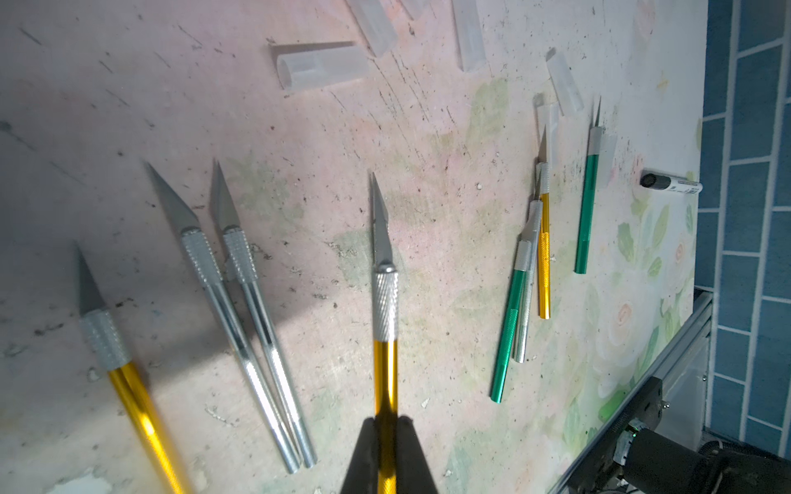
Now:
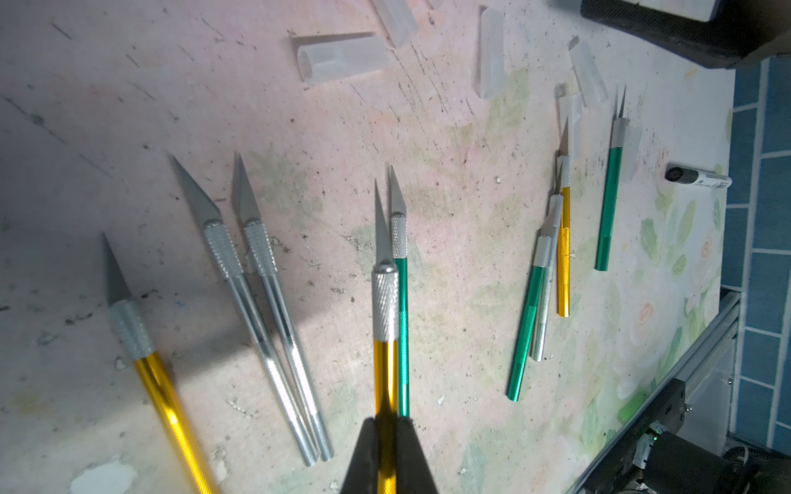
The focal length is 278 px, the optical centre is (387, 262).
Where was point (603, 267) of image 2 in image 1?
[582, 270]
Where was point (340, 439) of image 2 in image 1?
[323, 445]
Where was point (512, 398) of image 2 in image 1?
[495, 399]
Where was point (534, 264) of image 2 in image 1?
[515, 268]
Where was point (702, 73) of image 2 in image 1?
[673, 84]
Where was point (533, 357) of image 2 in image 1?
[515, 359]
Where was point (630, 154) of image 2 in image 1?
[606, 161]
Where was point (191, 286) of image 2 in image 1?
[168, 294]
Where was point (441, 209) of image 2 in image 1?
[423, 215]
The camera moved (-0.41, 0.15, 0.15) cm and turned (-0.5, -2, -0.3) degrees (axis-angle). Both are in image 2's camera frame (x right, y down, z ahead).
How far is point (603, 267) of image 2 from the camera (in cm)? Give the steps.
In image 1: (582, 270)
Lens distortion: small
With the camera's turn undone = (582, 270) rotated by (0.5, 2, 0.3) degrees = (597, 269)
Disparity in x = 597 - 603 = -6 px, too small to triangulate
Estimated depth: about 23.1 cm
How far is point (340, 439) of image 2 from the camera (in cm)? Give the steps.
In image 1: (323, 445)
Lens distortion: small, but non-square pixels can throw off triangulation
Estimated depth: about 14.7 cm
